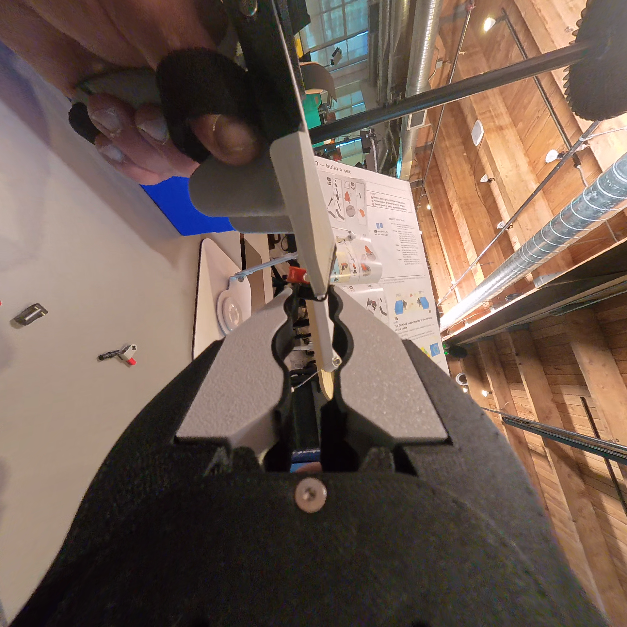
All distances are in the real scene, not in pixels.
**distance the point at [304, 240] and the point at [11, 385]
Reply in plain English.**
They're about 0.209 m apart.

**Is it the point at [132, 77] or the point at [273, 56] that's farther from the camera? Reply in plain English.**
Farther: the point at [132, 77]

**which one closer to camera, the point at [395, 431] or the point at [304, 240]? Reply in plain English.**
Closer: the point at [395, 431]

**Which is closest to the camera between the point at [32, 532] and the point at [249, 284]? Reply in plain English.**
The point at [32, 532] is nearer.

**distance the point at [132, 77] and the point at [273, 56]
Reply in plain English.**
0.076 m or so.

